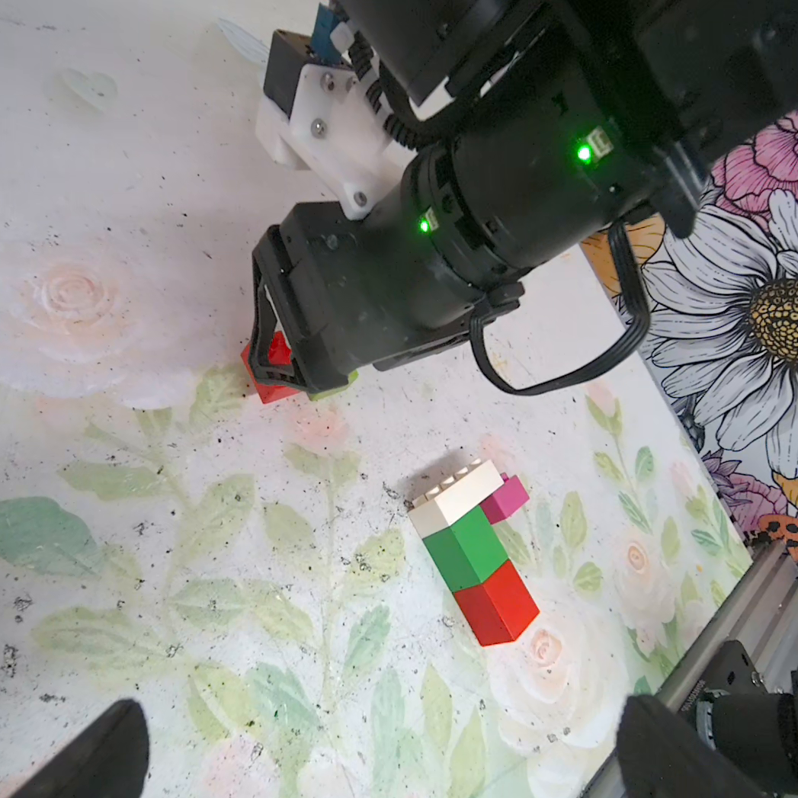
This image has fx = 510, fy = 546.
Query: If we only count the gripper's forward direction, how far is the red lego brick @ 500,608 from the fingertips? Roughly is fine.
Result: The red lego brick @ 500,608 is 7 inches ahead.
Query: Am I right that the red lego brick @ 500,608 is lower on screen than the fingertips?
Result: No.
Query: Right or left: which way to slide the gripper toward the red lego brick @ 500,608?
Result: That's right.
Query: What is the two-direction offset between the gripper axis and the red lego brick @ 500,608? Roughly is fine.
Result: The gripper should go 3 inches to the right and 6 inches down.
